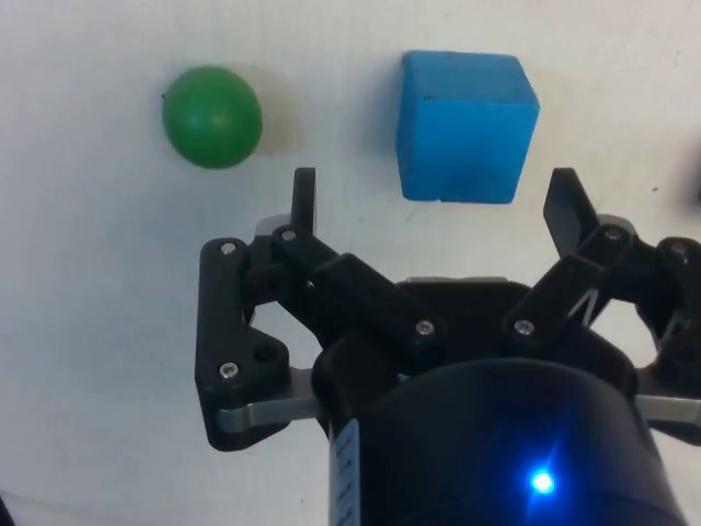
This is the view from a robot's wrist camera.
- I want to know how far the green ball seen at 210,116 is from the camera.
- Approximately 28.0 centimeters.
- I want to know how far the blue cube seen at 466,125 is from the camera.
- Approximately 27.0 centimeters.
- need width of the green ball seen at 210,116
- Best guess: 4.2 centimeters.
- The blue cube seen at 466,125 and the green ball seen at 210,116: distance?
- approx 10.6 centimeters
